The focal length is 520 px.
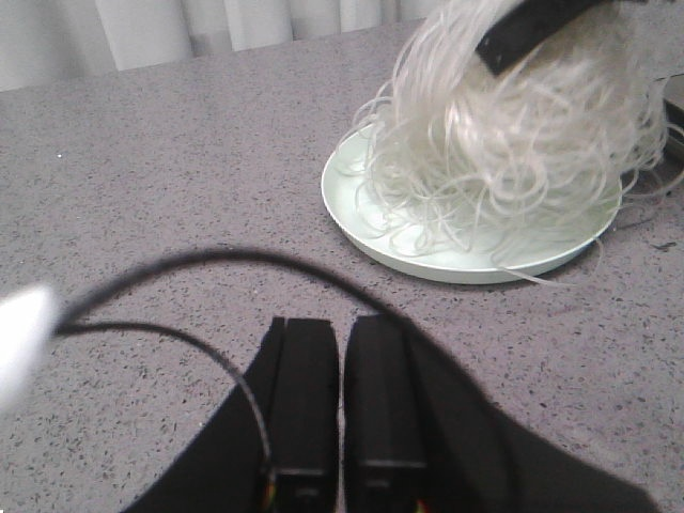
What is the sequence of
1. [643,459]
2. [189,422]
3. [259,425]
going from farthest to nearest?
[189,422]
[643,459]
[259,425]

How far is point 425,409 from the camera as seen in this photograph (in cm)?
8.0

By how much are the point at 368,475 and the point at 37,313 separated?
293mm

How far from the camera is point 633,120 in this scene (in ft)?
0.889

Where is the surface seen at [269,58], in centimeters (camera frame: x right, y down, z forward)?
(-8.0, -19.2, 57.7)

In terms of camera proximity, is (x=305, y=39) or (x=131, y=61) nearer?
(x=131, y=61)

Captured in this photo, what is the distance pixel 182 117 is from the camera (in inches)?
19.08

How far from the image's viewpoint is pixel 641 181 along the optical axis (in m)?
0.346

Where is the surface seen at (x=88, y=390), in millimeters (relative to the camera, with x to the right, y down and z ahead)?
(-125, 77, 260)

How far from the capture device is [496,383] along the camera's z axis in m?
0.241

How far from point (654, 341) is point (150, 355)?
0.817 ft

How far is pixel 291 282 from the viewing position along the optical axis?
0.995ft

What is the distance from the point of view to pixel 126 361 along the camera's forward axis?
271 millimetres

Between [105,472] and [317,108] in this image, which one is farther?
[317,108]

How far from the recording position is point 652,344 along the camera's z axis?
0.819 feet

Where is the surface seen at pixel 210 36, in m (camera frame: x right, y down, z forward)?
(-0.158, -0.233, 0.627)

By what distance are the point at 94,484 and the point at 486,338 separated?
7.40 inches

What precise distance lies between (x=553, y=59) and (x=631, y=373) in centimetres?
15.1

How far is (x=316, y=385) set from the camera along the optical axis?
0.280 ft

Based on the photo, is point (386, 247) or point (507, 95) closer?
point (507, 95)

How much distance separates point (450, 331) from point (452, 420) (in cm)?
19.7

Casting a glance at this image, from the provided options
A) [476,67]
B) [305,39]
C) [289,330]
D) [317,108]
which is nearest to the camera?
[289,330]

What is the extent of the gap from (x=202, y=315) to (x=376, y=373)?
0.708 ft
